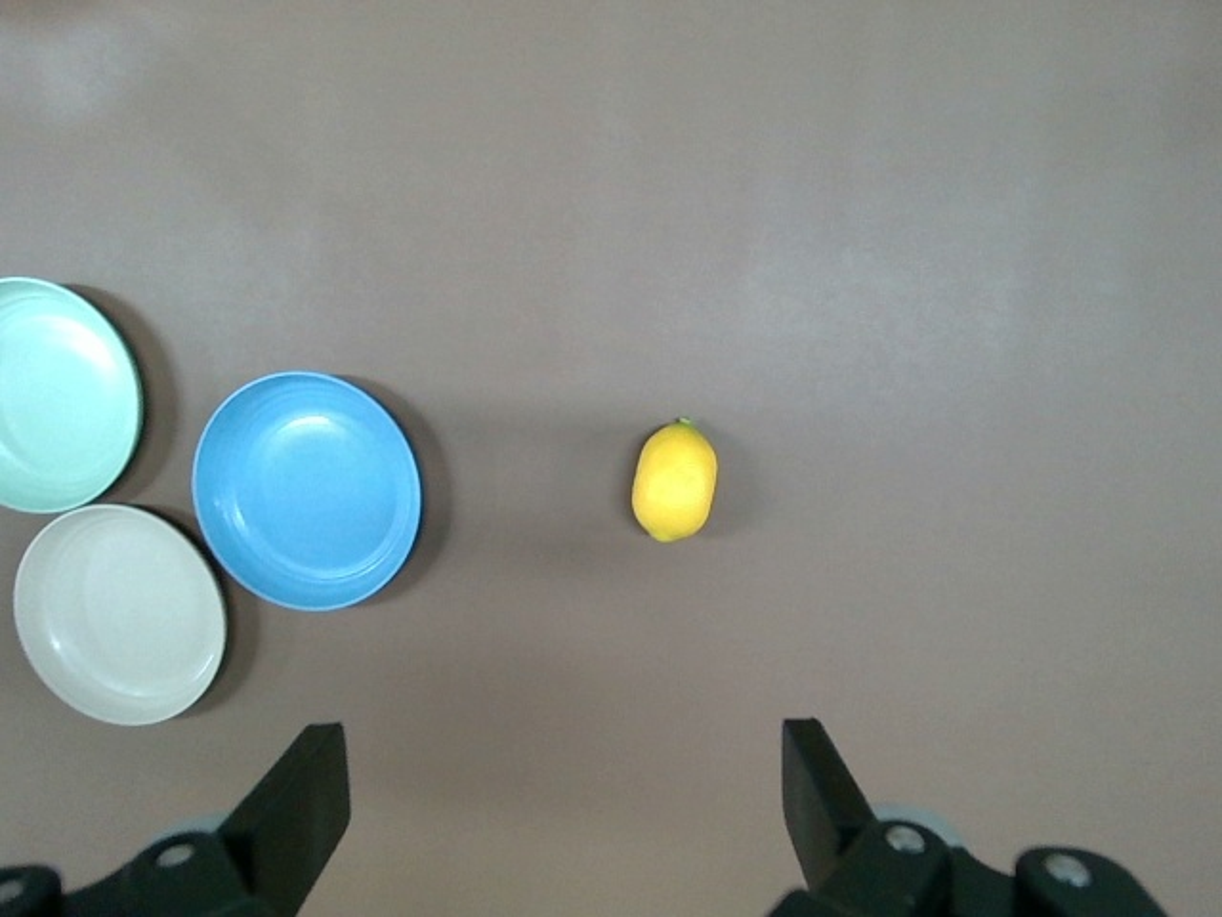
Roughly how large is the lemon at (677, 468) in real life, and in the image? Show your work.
Physical span ≈ 9.0 cm
Edges: (662, 542), (687, 420)
Span in pixels = √((687 - 662)² + (542 - 420)²) = 125 px
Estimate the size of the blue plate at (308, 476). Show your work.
Physical span ≈ 19.7 cm
Edges: (307, 373), (307, 610)
Span in pixels = 610 - 373 = 237 px
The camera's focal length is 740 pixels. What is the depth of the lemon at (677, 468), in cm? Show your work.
Depth = focal length × physical span / span in pixels = 740 × 9.0 / 125 = 53.3 cm
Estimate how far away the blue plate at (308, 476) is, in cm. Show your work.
Depth = focal length × physical span / span in pixels = 740 × 19.7 / 237 = 61.5 cm
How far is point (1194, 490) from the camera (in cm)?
53.5
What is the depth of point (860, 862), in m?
0.101
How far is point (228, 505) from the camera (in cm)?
61.7
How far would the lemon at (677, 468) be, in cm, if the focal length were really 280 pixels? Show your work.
Depth = focal length × physical span / span in pixels = 280 × 9.0 / 125 = 20.2 cm
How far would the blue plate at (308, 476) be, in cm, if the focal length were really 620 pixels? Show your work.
Depth = focal length × physical span / span in pixels = 620 × 19.7 / 237 = 51.5 cm
